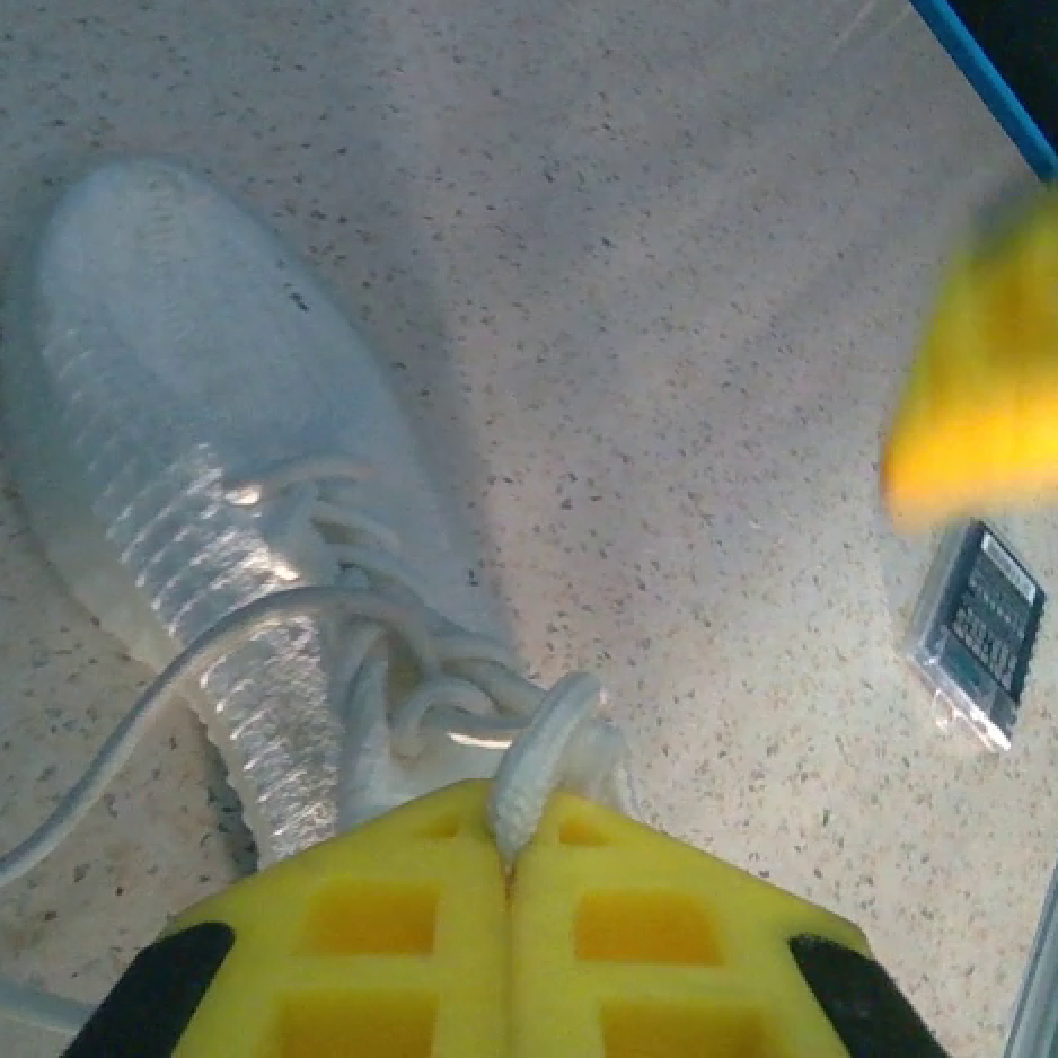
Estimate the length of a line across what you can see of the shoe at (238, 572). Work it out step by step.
True size: about 7.9 cm
Edges: (129, 646), (417, 453)
Size in the image = sqrt((417 - 129)^2 + (646 - 453)^2) = 347 px
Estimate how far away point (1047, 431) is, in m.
0.125
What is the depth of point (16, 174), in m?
0.218
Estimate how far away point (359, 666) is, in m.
0.158
